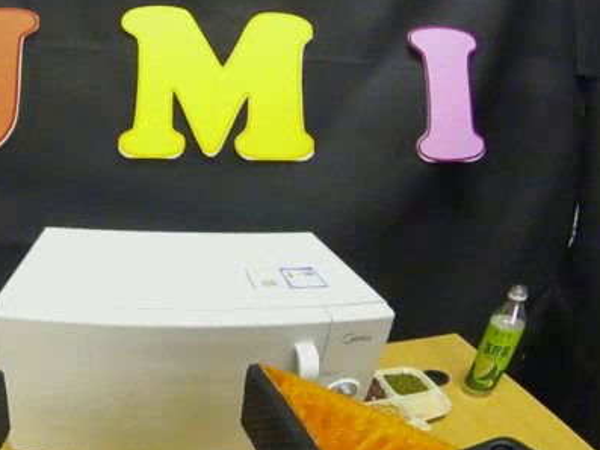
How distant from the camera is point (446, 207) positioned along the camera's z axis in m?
0.938

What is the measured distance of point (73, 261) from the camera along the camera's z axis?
0.496 meters

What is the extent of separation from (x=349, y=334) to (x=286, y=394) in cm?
34.5

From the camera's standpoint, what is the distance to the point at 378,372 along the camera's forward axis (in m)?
0.743

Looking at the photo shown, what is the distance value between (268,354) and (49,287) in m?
0.228

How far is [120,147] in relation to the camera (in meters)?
0.716

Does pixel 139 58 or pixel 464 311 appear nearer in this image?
pixel 139 58

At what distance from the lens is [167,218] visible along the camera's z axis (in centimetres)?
77.5

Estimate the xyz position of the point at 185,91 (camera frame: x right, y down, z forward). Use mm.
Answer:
(-179, -245, 735)

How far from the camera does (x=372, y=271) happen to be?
0.921 meters

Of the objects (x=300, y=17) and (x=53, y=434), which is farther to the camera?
(x=300, y=17)

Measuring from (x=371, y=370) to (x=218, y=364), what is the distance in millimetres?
169

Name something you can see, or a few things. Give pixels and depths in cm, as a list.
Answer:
- microwave oven (151, 346): 40.8 cm
- bottle (499, 346): 66.2 cm

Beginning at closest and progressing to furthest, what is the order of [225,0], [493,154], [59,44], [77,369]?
[77,369] < [59,44] < [225,0] < [493,154]

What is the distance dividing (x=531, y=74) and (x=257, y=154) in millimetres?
648

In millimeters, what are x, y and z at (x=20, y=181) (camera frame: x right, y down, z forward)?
(-434, -72, 660)

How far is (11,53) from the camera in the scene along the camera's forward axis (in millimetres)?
604

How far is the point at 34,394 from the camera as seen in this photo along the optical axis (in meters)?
0.396
